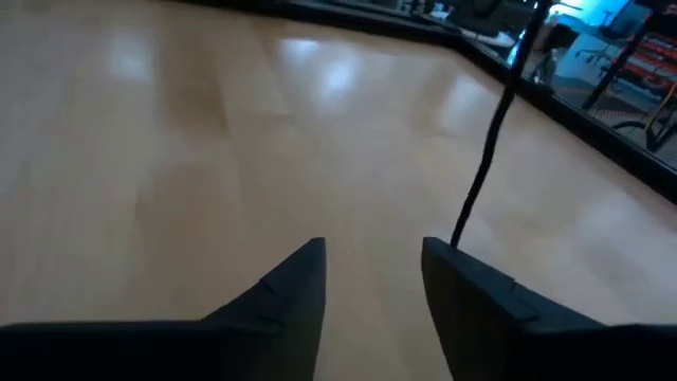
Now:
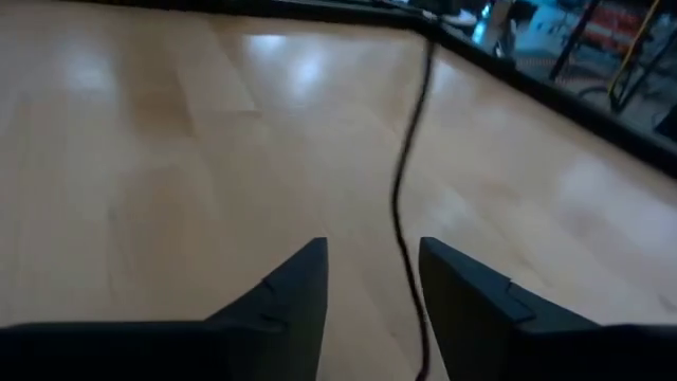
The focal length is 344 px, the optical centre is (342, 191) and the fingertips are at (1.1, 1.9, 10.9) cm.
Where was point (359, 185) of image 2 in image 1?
[382, 194]
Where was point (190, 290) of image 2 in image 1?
[204, 288]
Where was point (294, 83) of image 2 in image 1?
[326, 89]
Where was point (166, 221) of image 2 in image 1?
[190, 217]
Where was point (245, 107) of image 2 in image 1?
[279, 110]
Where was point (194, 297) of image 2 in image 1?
[205, 297]
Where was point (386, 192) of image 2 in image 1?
[409, 203]
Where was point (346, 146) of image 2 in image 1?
[373, 156]
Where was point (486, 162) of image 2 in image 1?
[512, 188]
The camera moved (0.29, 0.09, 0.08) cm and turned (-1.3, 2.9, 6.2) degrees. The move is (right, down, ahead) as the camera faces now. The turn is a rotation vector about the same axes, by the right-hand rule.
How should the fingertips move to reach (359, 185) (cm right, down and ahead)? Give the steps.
In image 1: (382, 194)
Lens distortion: small
With the camera's turn undone = (382, 194) rotated by (1.3, -2.9, -6.2) degrees = (364, 183)
Shift in x = 364 − 359 = 5 px, too small to triangulate
Depth by eye ≈ 19.0 cm
Right of the camera = (x − centre x) × depth ÷ focal length = (359 − 342) × 19.0 ÷ 344 = 0.9 cm
Down from the camera = (y − centre y) × depth ÷ focal length = (185 − 191) × 19.0 ÷ 344 = -0.3 cm
Offset = (right, down, depth) − fingertips = (0.9, -0.3, 19.0) − (1.1, 1.9, 10.9) = (-0.2, -2.2, 8.1) cm
Would the fingertips close on that exact spot? no
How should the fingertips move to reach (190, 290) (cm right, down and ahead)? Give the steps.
In image 1: (204, 288)
Lens distortion: small
With the camera's turn undone = (204, 288) rotated by (1.3, -2.9, -6.2) degrees = (196, 297)
Shift in y = 297 − 290 = 7 px, too small to triangulate
Depth by eye ≈ 12.3 cm
Right of the camera = (x − centre x) × depth ÷ focal length = (190 − 342) × 12.3 ÷ 344 = -5.4 cm
Down from the camera = (y − centre y) × depth ÷ focal length = (290 − 191) × 12.3 ÷ 344 = 3.5 cm
Offset = (right, down, depth) − fingertips = (-5.4, 3.5, 12.3) − (1.1, 1.9, 10.9) = (-6.5, 1.6, 1.4) cm
Would the fingertips close on that exact spot? no
